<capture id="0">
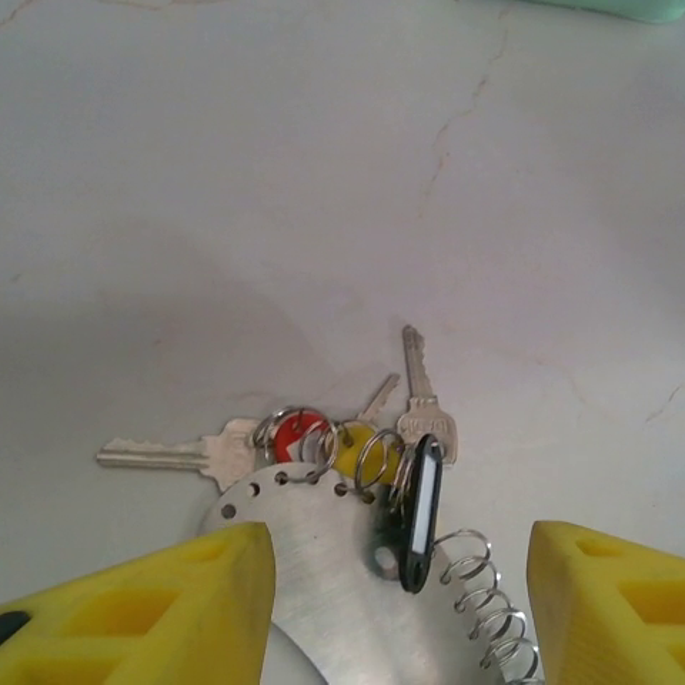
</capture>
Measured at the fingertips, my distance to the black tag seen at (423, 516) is 0.079 meters.
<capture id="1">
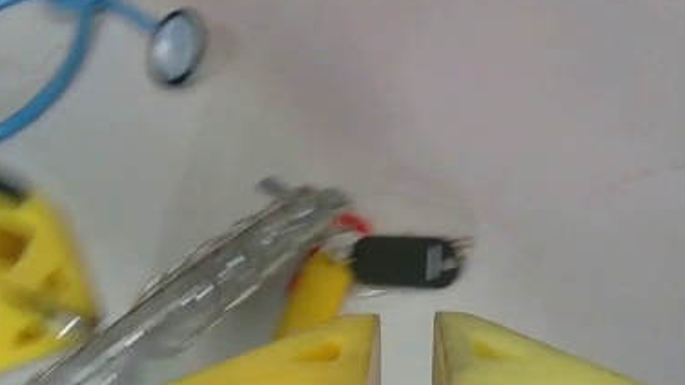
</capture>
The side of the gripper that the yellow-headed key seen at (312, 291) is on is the left.
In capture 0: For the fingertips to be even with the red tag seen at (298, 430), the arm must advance 0.082 meters.
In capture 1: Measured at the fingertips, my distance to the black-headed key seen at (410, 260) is 0.208 meters.
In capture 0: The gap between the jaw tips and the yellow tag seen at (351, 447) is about 0.095 meters.
